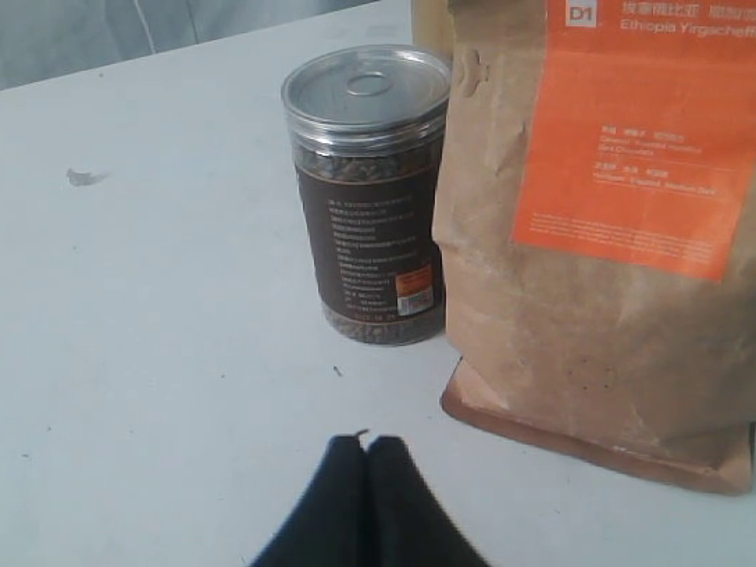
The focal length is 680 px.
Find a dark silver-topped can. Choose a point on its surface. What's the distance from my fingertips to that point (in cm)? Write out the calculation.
Where the fingertips would meet: at (367, 485), depth ~ 12.0 cm
Dark silver-topped can: at (368, 193), depth ~ 27.1 cm
Ahead = object depth - fingertip depth = 27.1 - 12.0 = 15.1 cm
Right of the fingertips ~ 0.3 cm
Down from the fingertips ~ -7.5 cm
Straight-line distance = sqrt(ahead**2 + right**2 + down**2) = sqrt(15.1**2 + 0.3**2 + (-7.5)**2) = 16.9 cm
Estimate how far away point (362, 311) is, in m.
0.32
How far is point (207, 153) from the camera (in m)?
0.51
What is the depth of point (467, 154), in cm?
23.1
